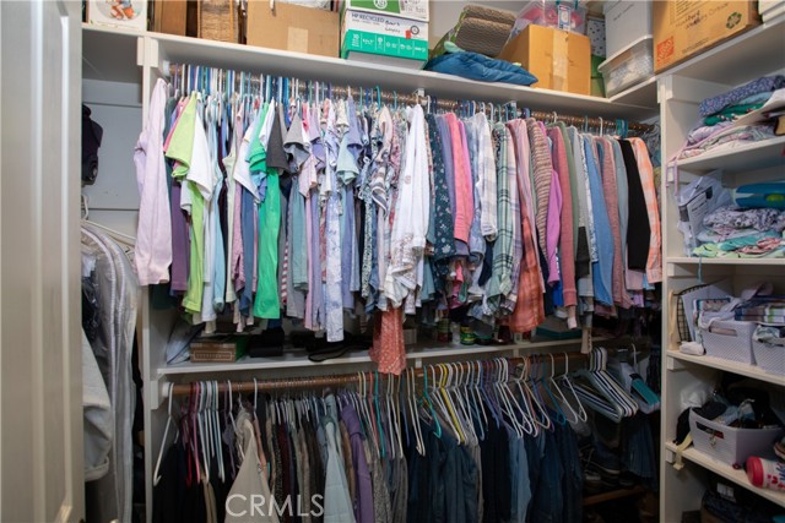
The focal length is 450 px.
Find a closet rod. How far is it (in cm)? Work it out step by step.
Pixel: (456, 104)
Opposite edges: (169, 67), (655, 126)
Span in the image = √((655 - 169)² + (126 - 67)²) = 490 px
Actual span ≈ 185.9 cm
Distance from the camera = focal length × actual span / span in the image = 450 × 185.9 / 490 = 170.7 cm
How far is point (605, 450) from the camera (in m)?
1.997
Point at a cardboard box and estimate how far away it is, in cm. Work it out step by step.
Pixel: (553, 58)
Opposite edges: (510, 41), (590, 75)
Span in the image = √((590 - 510)² + (75 - 41)²) = 87 px
Actual span ≈ 34.7 cm
Distance from the camera = focal length × actual span / span in the image = 450 × 34.7 / 87 = 179.5 cm
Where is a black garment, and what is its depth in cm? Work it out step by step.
Pixel: (635, 212)
Opposite edges: (627, 140), (640, 270)
Span in the image = √((640 - 627)² + (270 - 140)²) = 131 px
Actual span ≈ 48.7 cm
Distance from the camera = focal length × actual span / span in the image = 450 × 48.7 / 131 = 167.3 cm
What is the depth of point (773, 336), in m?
1.377
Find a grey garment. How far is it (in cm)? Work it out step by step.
Pixel: (582, 221)
Opposite edges: (574, 127), (586, 311)
Span in the image = √((586 - 574)² + (311 - 127)²) = 184 px
Actual span ≈ 65.6 cm
Distance from the camera = focal length × actual span / span in the image = 450 × 65.6 / 184 = 160.4 cm
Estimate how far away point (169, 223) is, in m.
1.327
